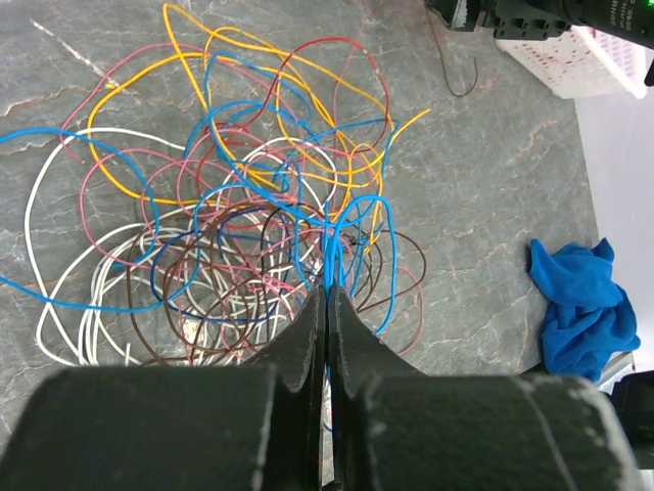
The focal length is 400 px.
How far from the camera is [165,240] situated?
25.4 cm

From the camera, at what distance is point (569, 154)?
642mm

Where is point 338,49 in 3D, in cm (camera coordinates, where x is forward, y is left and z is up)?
(36.9, -0.6, 18.3)

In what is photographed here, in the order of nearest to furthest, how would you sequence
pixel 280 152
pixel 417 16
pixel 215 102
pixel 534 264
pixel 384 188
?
pixel 215 102
pixel 280 152
pixel 384 188
pixel 417 16
pixel 534 264

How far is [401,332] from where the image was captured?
1.216 feet

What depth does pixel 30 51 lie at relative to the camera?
22.6cm

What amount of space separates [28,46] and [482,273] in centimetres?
44.1

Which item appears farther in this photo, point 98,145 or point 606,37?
point 606,37

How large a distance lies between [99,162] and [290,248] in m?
0.137

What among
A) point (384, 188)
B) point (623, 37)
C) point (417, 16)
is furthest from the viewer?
point (417, 16)

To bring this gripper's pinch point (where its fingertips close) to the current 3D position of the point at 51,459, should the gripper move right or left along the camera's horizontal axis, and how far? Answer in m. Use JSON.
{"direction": "left", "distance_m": 0.019}

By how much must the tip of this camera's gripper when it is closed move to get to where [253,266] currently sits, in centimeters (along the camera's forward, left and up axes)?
(13.5, 5.4, 0.5)

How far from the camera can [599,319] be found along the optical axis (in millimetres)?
557

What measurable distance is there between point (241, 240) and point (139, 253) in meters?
0.068

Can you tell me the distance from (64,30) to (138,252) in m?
0.140

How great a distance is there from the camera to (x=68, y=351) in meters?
0.219

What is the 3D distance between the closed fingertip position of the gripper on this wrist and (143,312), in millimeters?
150

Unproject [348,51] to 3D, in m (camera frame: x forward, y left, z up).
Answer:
(0.376, -0.015, 0.184)

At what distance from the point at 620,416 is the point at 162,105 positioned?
51.4cm

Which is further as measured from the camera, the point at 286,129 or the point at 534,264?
the point at 534,264

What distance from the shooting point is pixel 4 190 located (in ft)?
0.695

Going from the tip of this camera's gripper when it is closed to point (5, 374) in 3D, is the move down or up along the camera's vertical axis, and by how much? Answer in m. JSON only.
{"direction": "down", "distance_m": 0.047}

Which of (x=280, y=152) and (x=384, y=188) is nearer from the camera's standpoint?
(x=280, y=152)

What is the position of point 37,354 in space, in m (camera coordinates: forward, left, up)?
(0.212, 0.158, -0.057)

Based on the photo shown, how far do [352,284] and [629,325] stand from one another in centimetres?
47.8

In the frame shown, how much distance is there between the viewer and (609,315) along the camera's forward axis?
1.881ft

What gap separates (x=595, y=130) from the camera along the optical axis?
0.682m
